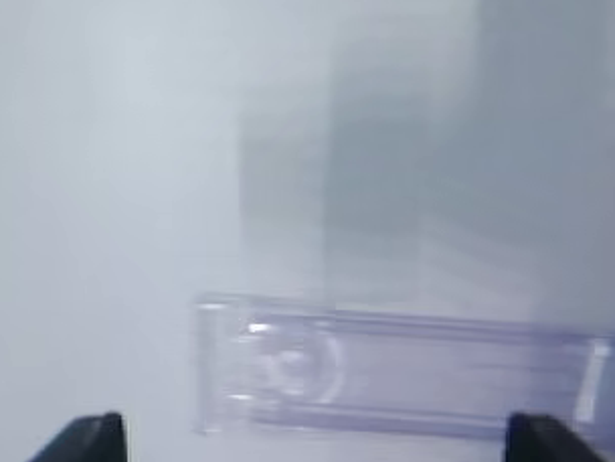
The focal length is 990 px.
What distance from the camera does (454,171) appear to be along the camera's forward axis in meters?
0.262

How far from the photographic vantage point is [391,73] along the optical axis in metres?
0.256

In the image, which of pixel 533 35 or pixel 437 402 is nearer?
pixel 533 35

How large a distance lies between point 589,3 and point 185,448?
164mm

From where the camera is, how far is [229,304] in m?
0.274

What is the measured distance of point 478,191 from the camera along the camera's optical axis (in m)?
0.263

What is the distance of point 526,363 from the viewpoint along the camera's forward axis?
0.896 feet

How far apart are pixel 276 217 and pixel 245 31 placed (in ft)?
0.164

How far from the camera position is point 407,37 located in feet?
0.832

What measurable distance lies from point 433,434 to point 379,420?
0.016 metres

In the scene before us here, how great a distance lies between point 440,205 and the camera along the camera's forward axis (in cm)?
26.4

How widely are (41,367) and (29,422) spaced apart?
1.7cm

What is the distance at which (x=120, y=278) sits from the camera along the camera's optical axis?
274mm

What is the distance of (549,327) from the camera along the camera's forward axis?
0.886 feet

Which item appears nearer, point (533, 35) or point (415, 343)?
point (533, 35)

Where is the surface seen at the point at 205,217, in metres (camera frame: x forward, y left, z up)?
(0.268, 0.028, 0.004)

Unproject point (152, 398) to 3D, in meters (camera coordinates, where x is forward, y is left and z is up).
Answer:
(0.282, 0.044, -0.047)

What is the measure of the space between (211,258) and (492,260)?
7.6 cm

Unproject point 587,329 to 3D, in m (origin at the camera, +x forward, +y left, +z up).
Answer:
(0.269, -0.076, -0.027)

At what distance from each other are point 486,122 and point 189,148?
7.9 cm
